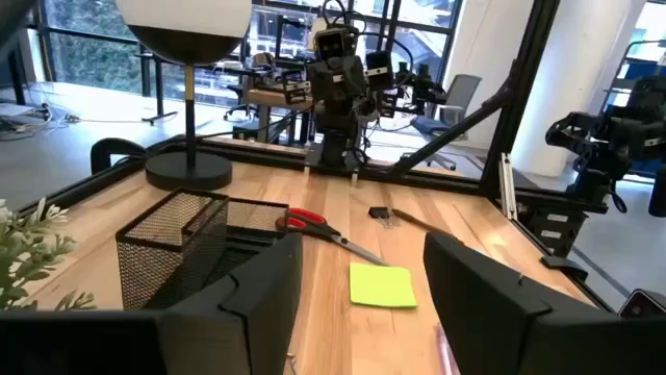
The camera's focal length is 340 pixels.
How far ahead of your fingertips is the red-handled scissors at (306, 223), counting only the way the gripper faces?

38.0 cm.

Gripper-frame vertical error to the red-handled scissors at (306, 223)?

17.2 cm down.

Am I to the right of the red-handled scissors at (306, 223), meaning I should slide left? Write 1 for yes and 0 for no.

1

